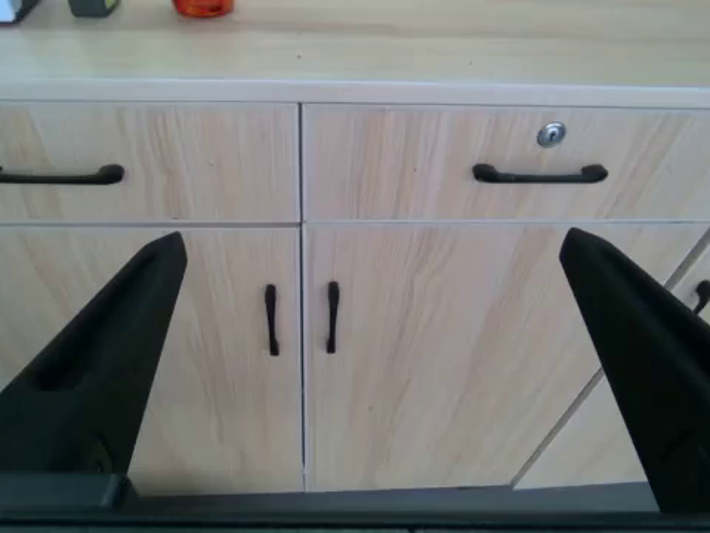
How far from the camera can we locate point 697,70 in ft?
1.532

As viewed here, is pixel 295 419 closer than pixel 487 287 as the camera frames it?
No

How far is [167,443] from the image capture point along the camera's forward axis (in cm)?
92.7

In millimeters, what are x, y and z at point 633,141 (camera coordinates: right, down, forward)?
(262, -118, 466)

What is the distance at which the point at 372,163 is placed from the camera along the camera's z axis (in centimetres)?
44.9

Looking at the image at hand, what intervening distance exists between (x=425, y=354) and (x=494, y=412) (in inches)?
10.34

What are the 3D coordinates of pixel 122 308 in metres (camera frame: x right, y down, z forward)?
(-0.045, 0.008, 0.093)

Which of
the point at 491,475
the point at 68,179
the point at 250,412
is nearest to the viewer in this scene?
the point at 68,179

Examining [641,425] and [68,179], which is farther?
[68,179]

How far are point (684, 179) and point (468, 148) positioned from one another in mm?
245

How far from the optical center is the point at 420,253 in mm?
550

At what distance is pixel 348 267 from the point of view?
1.806 feet

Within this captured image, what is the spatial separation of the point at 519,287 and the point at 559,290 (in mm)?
57

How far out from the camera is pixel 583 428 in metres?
0.956

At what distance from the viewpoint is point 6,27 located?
0.431 m

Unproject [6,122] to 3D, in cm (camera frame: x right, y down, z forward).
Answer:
(-28.1, -11.7, 38.2)

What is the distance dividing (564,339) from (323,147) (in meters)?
0.495

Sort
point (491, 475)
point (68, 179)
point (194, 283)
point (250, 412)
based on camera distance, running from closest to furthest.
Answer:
point (68, 179)
point (194, 283)
point (250, 412)
point (491, 475)

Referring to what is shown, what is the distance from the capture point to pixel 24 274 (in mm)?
517

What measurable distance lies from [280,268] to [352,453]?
581 mm

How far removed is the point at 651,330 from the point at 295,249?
0.448 meters

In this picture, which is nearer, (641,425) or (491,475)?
(641,425)

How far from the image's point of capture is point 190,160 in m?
0.425
